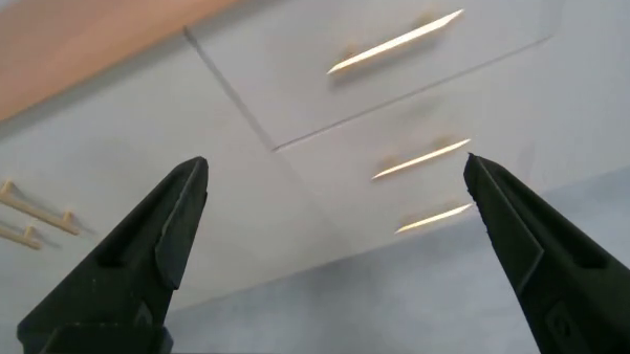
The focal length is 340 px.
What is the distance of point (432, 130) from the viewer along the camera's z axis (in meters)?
0.61

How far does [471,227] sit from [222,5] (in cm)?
80.4

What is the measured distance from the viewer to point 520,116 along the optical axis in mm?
635

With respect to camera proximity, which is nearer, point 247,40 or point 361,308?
point 247,40

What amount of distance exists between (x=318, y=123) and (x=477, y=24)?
26.2 cm

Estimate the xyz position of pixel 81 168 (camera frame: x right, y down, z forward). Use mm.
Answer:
(-355, -14, 513)

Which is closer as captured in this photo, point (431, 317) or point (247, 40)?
point (247, 40)

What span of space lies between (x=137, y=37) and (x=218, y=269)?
2.050 ft

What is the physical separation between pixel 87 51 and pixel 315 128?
0.32 m

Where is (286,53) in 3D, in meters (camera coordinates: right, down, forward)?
(-0.037, -0.159, 0.439)

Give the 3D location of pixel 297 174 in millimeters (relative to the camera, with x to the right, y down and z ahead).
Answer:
(-33, -5, 630)

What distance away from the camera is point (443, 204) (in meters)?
0.83

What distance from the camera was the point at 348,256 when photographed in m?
0.94

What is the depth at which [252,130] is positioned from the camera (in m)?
0.52

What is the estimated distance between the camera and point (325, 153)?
60.3 cm

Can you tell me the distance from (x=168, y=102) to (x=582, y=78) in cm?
67.6

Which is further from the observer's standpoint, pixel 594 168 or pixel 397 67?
pixel 594 168

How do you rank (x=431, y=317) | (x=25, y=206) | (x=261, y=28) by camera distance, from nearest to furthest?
1. (x=261, y=28)
2. (x=25, y=206)
3. (x=431, y=317)

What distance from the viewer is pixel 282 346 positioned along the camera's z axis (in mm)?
903

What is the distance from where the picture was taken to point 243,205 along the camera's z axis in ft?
2.18

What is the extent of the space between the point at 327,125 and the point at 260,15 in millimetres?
209

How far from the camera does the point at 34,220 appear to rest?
588mm

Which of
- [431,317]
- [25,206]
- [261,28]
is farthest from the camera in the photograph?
[431,317]
